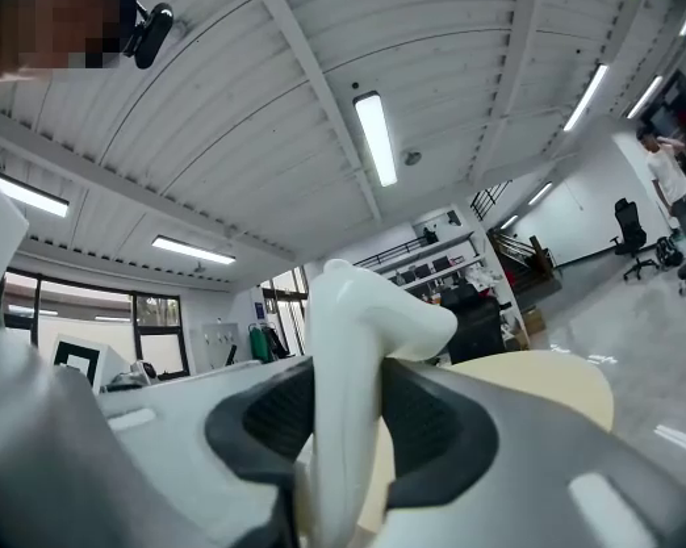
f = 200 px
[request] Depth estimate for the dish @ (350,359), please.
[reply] 95 millimetres
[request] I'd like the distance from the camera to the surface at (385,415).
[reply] 100 millimetres
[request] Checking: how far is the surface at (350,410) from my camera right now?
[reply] 92 millimetres
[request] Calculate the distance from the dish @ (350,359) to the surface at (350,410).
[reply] 28 millimetres
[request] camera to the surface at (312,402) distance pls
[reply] 99 millimetres
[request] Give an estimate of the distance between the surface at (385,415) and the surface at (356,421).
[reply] 19 millimetres
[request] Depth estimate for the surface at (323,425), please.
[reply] 94 millimetres
